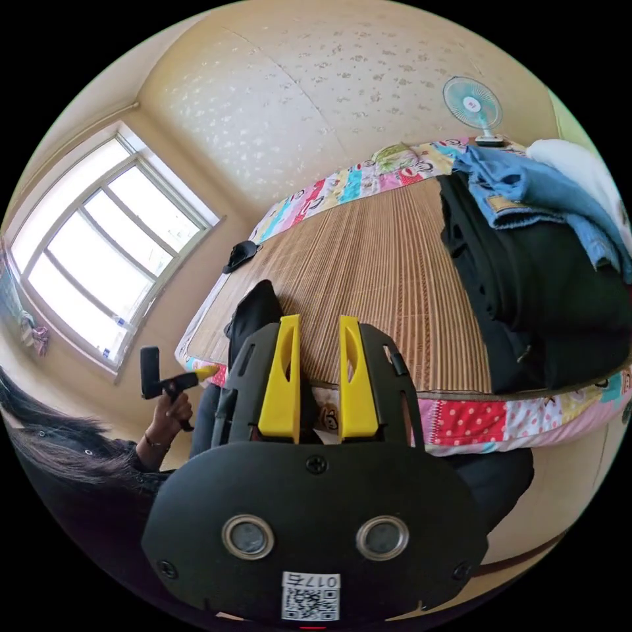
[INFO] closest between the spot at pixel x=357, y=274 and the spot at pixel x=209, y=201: spot at pixel x=357, y=274
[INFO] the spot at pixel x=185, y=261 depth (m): 1.28
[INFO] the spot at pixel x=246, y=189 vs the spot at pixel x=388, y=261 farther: spot at pixel x=246, y=189
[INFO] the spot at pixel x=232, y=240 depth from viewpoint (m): 1.58
